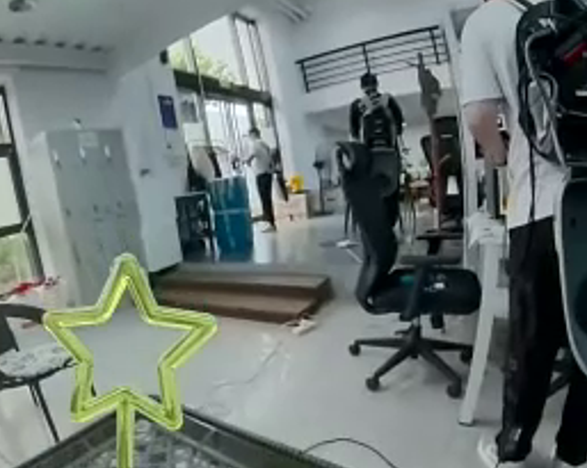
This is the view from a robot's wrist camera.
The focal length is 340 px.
- distance from the spot at pixel x=30, y=396 to the spot at pixel x=44, y=78? Give it in feet. Round it.
= 10
- Can you tell how far the spot at pixel x=277, y=199 is from the camera? Give it in feet. Round it.
= 18
- Of the two, the spot at pixel x=44, y=78 and the spot at pixel x=30, y=396, which one is farther back?
= spot at pixel x=44, y=78
